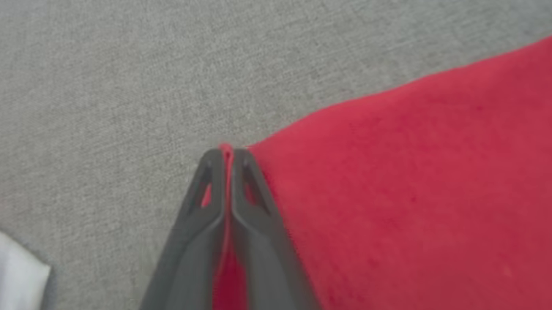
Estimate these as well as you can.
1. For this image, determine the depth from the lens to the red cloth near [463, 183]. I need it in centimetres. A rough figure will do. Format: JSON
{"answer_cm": 10}
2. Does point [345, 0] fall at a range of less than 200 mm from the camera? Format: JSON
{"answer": true}
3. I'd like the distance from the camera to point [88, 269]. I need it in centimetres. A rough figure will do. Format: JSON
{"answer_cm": 10}
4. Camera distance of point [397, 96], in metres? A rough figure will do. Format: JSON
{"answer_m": 0.11}
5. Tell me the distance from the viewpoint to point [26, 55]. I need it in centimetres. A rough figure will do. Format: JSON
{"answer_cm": 14}
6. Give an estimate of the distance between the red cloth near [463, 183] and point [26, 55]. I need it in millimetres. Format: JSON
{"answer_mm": 170}
